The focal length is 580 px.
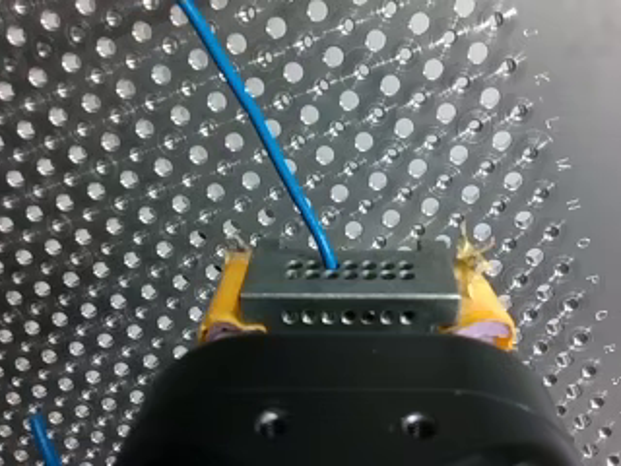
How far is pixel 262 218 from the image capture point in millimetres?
299

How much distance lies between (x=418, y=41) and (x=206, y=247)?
0.483ft

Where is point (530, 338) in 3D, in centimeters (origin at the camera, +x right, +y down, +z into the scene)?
(11.3, 5.4, 29.3)

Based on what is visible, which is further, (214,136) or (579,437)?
(579,437)

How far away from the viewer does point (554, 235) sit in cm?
27.2

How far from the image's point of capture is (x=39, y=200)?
0.317m

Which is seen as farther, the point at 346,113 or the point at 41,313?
the point at 41,313

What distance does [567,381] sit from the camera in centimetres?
29.7

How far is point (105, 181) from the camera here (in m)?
0.306

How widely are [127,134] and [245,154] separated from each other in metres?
0.060

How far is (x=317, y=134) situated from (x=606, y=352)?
183 mm

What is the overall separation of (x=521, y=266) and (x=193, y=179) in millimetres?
169

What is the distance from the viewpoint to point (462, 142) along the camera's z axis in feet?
0.870

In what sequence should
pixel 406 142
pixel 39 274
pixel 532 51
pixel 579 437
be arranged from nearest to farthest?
pixel 532 51 → pixel 406 142 → pixel 579 437 → pixel 39 274

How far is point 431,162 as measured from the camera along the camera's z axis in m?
0.271

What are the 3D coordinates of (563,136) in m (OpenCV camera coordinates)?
(0.114, -0.043, 0.256)

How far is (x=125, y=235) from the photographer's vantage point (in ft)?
1.034
